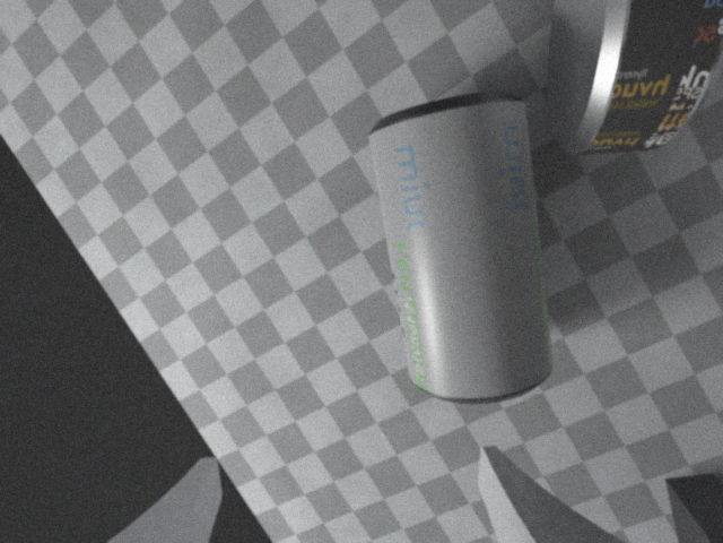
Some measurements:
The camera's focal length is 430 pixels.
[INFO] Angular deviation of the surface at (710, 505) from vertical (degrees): 0
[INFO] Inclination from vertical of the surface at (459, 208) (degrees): 90
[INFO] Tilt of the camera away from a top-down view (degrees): 16
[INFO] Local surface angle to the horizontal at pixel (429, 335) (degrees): 33
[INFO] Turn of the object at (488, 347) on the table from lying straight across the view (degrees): 79
